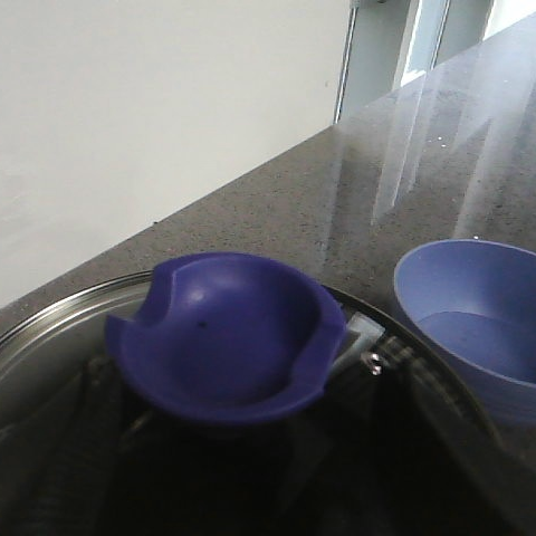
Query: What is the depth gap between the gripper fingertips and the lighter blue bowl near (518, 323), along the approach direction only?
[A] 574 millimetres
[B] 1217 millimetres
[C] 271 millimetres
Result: C
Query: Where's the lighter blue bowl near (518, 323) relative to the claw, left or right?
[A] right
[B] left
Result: A
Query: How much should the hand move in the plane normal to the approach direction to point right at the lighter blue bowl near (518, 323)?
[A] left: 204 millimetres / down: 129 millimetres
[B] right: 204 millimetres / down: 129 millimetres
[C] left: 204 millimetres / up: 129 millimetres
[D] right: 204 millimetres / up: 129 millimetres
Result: B
